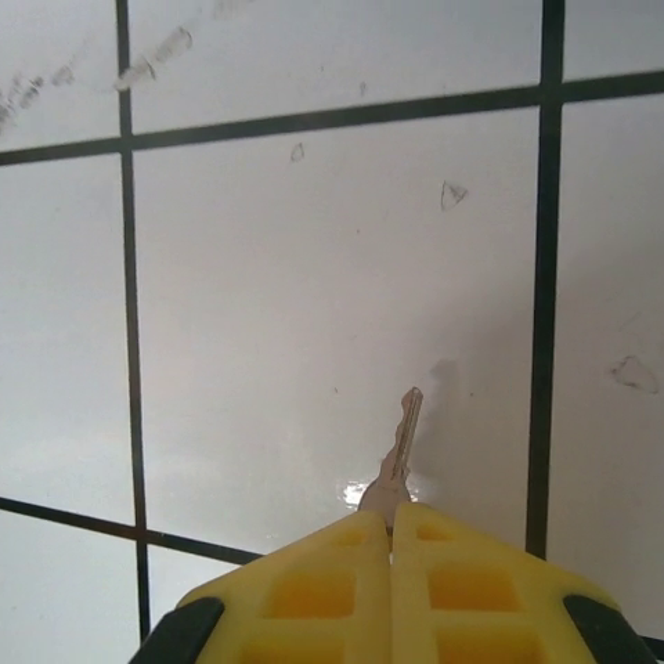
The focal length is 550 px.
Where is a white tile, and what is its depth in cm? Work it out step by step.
Position in the image: (33, 418)
Edges: (33, 165), (33, 501)
Apparent size = 501 - 165 = 336 px
Physical size: about 9.5 cm
Distance = focal length * physical size / apparent size = 550 * 9.5 / 336 = 15.6 cm
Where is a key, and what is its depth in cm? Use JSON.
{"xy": [386, 491], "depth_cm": 11.4}
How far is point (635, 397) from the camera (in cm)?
9.6
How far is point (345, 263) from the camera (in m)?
0.11
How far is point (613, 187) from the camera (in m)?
0.10
